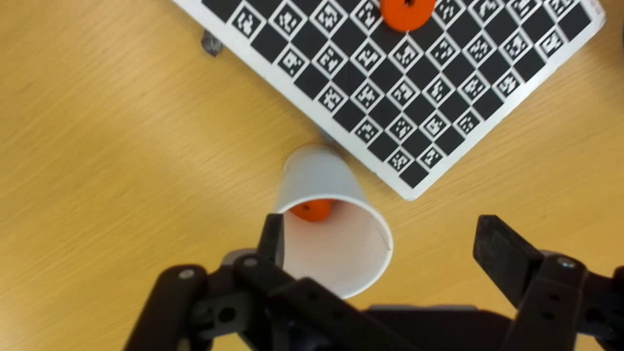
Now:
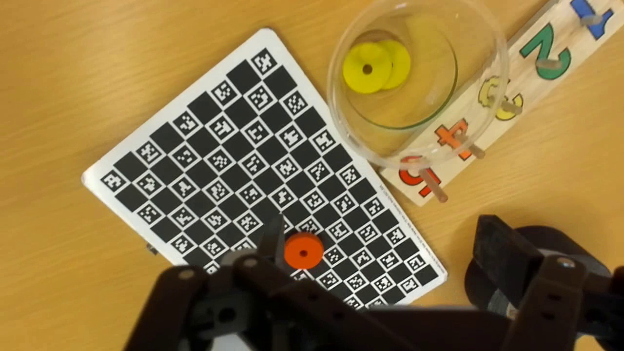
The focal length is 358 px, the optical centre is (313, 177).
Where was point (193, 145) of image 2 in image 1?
out of view
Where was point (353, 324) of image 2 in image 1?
on the gripper
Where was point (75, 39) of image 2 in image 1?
out of view
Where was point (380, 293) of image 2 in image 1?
[512, 63]
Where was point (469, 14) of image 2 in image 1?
out of view
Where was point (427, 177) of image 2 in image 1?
out of view
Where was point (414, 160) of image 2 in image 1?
out of view
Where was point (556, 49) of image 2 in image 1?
out of view
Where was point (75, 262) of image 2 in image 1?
[122, 93]
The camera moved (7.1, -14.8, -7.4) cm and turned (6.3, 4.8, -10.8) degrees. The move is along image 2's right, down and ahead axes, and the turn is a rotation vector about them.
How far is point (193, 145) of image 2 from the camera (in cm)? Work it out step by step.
Same point in image 1: out of view, so can't triangulate
Depth ≈ 29.2 cm
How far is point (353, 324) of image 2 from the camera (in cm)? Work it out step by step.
Same point in image 1: it moves with the camera, so can't triangulate
Depth ≈ 8.1 cm
